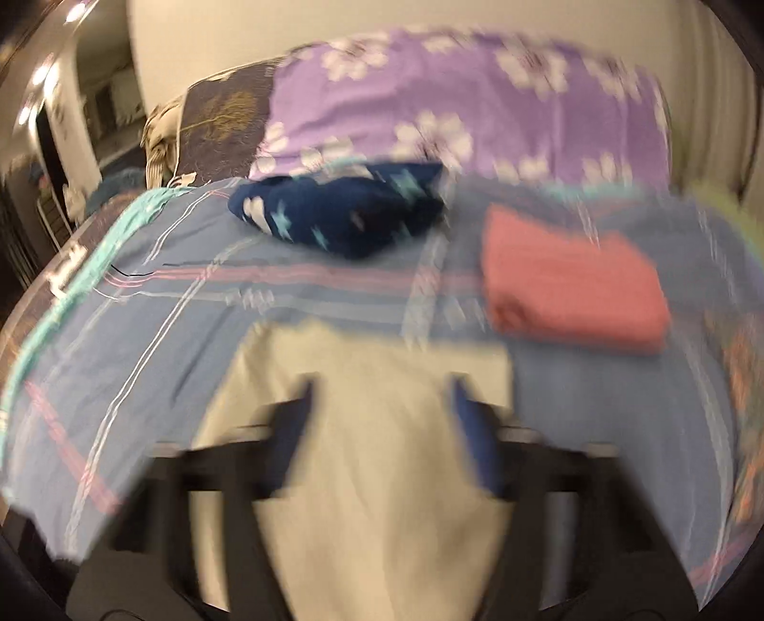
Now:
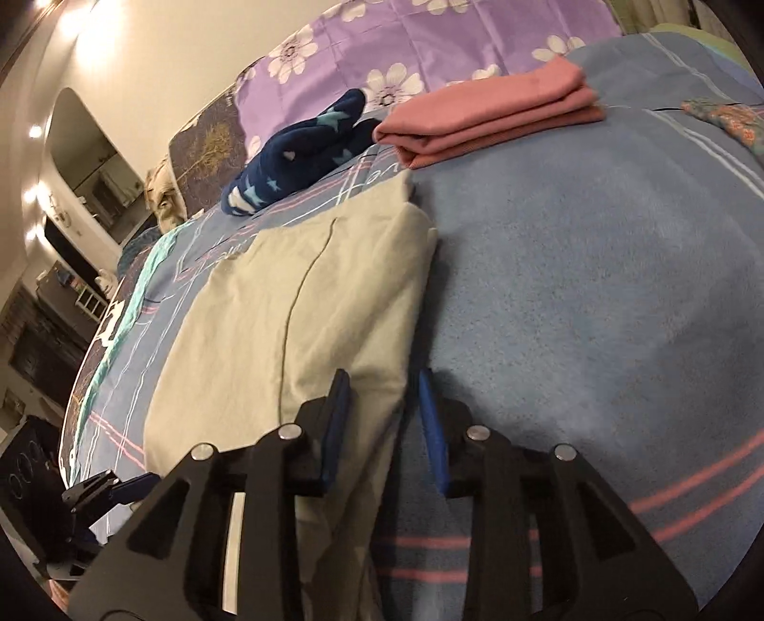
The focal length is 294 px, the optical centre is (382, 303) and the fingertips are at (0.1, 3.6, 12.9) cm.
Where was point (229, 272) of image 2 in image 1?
[267, 357]
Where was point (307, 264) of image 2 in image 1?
[395, 422]
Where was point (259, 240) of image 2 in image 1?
[318, 342]
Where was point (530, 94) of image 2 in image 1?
[619, 313]
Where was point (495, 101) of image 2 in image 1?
[592, 308]
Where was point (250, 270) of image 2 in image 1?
[303, 376]
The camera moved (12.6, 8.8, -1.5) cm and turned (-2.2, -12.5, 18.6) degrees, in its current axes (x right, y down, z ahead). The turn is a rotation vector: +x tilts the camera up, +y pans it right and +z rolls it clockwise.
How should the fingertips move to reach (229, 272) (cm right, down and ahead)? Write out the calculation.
Match in image 1: (267, 357)
Lens distortion: too large to triangulate
Depth ≈ 26.6 cm
Right of the camera ≈ -15.4 cm
Down from the camera ≈ -3.1 cm
Offset = (right, down, depth) − fingertips = (-15.4, -3.1, 26.6) − (0.1, 3.6, 12.9) = (-15.5, -6.7, 13.7) cm
Would closing now pinch that exact spot? no
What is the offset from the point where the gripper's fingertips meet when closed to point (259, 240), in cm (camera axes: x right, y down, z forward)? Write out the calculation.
Match in image 1: (318, 342)
Lens distortion: small
Without the rotation = (318, 342) rotated by (2.2, 12.5, -18.6) degrees = (396, 338)
Disparity in x = 396 − 259 = 137 px
Pixels from centre = 396 − 382 = 14 px
Depth = (focal length × move right − pixels from centre × move ahead) / disparity = (294 × 12.6 − 14 × (-1.5)) / 137 = (3704.4 − (-21)) / 137 = 3725.4 / 137 = 27.2 cm
Right of the camera ≈ -12.4 cm
Down from the camera ≈ -6.3 cm
Offset = (right, down, depth) − fingertips = (-12.4, -6.3, 27.2) − (0.1, 3.6, 12.9) = (-12.5, -9.9, 14.3) cm
Would closing now pinch that exact spot? no
